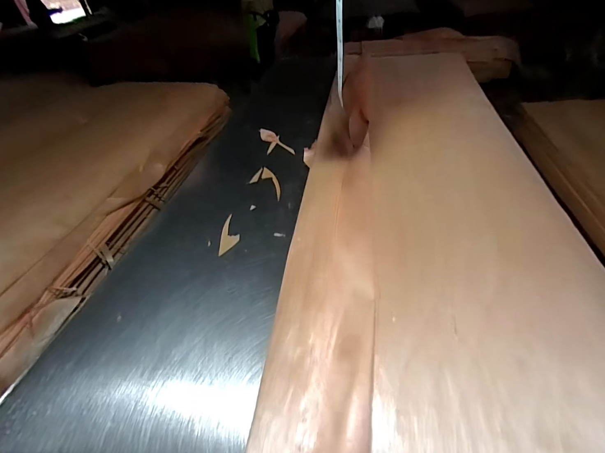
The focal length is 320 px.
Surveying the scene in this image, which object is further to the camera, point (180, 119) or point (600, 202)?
point (180, 119)

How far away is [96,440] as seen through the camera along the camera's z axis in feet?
1.892

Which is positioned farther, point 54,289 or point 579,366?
point 54,289

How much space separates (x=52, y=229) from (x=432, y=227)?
4.942 feet

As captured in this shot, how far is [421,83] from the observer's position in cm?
185.1

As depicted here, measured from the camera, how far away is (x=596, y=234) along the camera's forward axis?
157.8 cm

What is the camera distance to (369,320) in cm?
65.5

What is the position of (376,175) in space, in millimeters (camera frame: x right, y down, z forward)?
(237, -164, 1019)

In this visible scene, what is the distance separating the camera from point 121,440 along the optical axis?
0.573 m

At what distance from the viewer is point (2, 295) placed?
1156 millimetres

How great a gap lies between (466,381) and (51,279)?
1.485 metres

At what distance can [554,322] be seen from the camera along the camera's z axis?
671 mm

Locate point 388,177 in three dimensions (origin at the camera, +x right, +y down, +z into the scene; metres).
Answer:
(0.274, -0.155, 1.008)

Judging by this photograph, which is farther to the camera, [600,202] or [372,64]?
[372,64]

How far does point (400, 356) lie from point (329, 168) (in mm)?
659

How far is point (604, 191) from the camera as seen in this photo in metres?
1.613

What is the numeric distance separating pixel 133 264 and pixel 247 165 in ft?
1.893

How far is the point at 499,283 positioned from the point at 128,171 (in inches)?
68.74

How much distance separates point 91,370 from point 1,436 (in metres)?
0.170

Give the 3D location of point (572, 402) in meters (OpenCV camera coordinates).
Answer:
(0.472, 0.309, 0.555)

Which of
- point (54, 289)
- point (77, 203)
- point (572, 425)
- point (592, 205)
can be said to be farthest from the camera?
point (592, 205)

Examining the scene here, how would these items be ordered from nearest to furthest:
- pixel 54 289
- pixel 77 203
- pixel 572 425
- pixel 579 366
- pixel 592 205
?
1. pixel 572 425
2. pixel 579 366
3. pixel 54 289
4. pixel 77 203
5. pixel 592 205

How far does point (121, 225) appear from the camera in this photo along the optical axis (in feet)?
5.197
